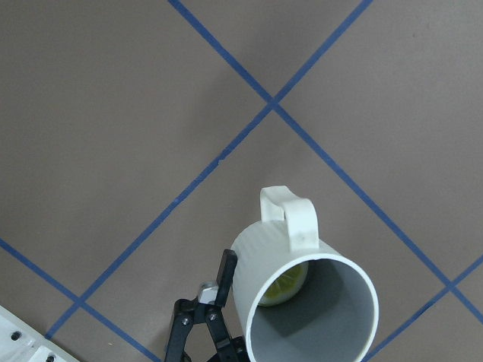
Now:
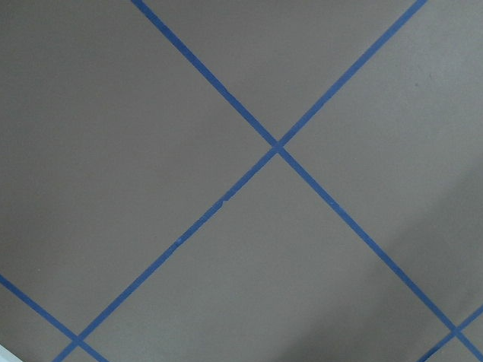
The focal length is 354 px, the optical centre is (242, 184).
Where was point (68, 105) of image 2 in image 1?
[57, 64]
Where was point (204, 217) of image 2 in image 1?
[200, 177]
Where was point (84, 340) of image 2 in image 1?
[86, 301]
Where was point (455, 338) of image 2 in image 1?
[449, 292]
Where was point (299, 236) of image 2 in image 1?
[295, 194]
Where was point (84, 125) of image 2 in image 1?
[75, 85]
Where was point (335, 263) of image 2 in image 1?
[332, 220]
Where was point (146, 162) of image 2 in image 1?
[140, 121]
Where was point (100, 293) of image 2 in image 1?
[100, 254]
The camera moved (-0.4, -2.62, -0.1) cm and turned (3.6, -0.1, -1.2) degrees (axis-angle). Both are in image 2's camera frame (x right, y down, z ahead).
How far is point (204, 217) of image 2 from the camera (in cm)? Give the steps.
Same point in image 1: (200, 177)
Lens distortion: small
Without the rotation = (200, 177) rotated by (-3.6, 0.1, 1.2) degrees = (201, 198)
Parallax in y = 198 - 217 = -19 px
Pixels from centre = 198 - 184 = 14 px
Depth = (focal length · move down - pixels from centre · move ahead) / parallax = (354 · (-2.62) - 14 · (-0.1)) / (-19) = (-927.48 - (-1.4)) / (-19) = -926.08 / (-19) = 48.7 cm
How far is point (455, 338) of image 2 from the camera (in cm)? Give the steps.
Same point in image 1: (449, 292)
Lens distortion: small
Without the rotation = (449, 292) rotated by (-3.6, 0.1, 1.2) degrees = (452, 321)
Parallax in y = 321 - 338 = -17 px
Pixels from centre = 321 - 184 = 137 px
Depth = (focal length · move down - pixels from centre · move ahead) / parallax = (354 · (-2.62) - 137 · (-0.1)) / (-17) = (-927.48 - (-13.7)) / (-17) = -913.78 / (-17) = 53.8 cm
